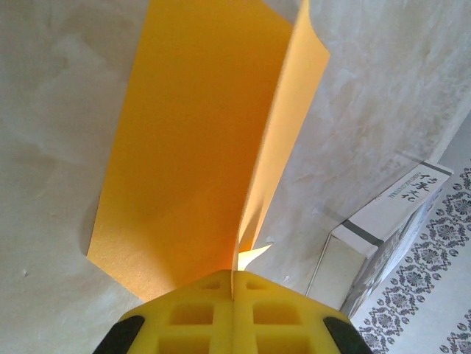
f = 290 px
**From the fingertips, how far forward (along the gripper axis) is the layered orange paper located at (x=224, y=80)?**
35mm

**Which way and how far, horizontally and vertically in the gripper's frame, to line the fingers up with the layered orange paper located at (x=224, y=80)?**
Left 3mm, up 59mm

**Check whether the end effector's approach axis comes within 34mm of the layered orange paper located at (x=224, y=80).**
No

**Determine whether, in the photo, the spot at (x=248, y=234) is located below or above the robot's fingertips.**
Above

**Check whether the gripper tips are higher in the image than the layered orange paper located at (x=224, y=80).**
No

